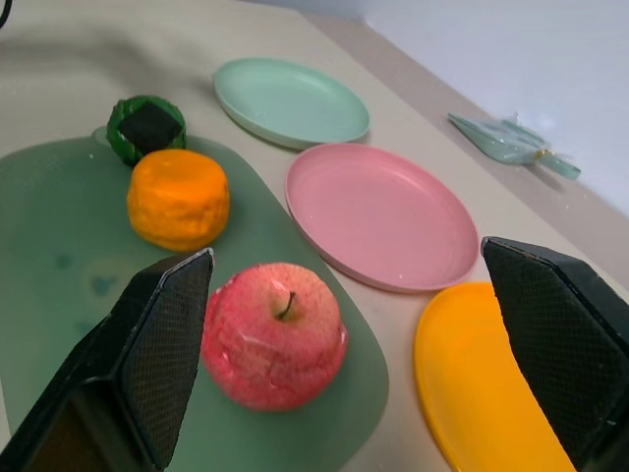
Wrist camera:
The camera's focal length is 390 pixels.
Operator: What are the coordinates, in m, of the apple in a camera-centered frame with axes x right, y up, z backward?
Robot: (-0.018, -0.054, -0.189)
